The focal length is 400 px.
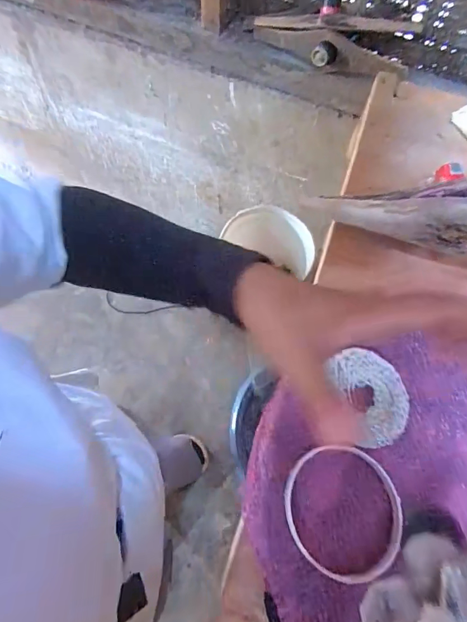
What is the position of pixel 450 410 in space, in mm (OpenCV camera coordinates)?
(193, 83, 375)

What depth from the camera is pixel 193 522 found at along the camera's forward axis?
1185 mm

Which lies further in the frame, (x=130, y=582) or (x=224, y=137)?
(x=224, y=137)

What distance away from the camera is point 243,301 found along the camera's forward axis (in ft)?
0.82

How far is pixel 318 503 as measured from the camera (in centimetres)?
34.6

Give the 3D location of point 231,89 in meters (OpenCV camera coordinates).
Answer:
(-0.004, -0.479, 0.777)

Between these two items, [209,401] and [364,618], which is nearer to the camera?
[364,618]

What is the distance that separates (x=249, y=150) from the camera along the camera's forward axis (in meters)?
0.90

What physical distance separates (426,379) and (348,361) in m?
0.07

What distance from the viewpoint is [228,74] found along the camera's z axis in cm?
75.3

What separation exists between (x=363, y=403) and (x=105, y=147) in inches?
42.58

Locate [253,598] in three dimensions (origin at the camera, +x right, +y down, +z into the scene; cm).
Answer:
(1.5, 20.6, 34.0)

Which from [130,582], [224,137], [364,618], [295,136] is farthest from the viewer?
[224,137]

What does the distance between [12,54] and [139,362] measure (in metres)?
0.95

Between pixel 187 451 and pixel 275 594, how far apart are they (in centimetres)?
94.9

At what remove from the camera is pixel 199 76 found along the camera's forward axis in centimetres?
78.0

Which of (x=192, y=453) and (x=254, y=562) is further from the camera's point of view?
(x=192, y=453)

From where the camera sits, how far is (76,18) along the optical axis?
2.559 feet

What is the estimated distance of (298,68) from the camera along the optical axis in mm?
671

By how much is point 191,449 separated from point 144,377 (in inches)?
9.88

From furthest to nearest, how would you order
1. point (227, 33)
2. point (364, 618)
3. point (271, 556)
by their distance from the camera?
point (227, 33) > point (271, 556) > point (364, 618)

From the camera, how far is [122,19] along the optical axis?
29.29 inches

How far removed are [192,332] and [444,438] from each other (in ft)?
3.18
